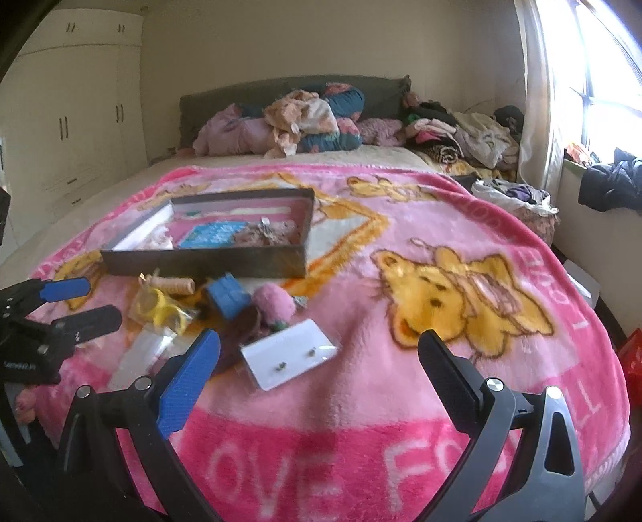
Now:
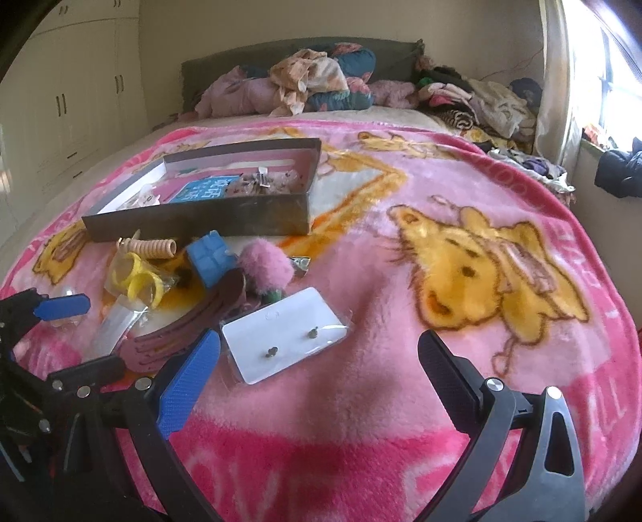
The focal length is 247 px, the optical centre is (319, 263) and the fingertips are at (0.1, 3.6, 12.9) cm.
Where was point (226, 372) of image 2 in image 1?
[246, 382]
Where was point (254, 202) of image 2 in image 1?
[262, 252]
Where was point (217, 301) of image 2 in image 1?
[236, 330]
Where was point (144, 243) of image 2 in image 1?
[165, 281]
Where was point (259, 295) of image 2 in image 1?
[269, 325]
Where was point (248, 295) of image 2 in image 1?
[261, 325]
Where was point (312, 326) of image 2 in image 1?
[310, 347]
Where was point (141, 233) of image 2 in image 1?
[160, 271]
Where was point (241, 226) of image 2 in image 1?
[250, 270]
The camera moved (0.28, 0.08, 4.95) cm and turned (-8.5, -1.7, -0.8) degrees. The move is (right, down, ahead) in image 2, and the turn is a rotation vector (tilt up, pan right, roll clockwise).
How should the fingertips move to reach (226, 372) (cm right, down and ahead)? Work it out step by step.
Match in image 1: (246, 382)
Lens distortion: too large to triangulate
Estimated depth ≈ 12.4 cm
Right of the camera ≈ -5.3 cm
Down from the camera ≈ 6.3 cm
From the fingertips = (right, down, depth) − fingertips = (-5.3, 6.3, 12.4) − (0.1, 3.6, 12.9) = (-5.4, 2.7, -0.5) cm
Between the fingers? no
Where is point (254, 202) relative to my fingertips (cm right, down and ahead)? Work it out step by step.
Match in image 1: (262, 252)
Lens distortion: too large to triangulate
Estimated depth ≈ 19.3 cm
Right of the camera ≈ -5.3 cm
Down from the camera ≈ -4.9 cm
From the fingertips = (right, down, depth) − fingertips = (-5.3, -4.9, 19.3) − (0.1, 3.6, 12.9) = (-5.4, -8.5, 6.4) cm
Between the fingers? no
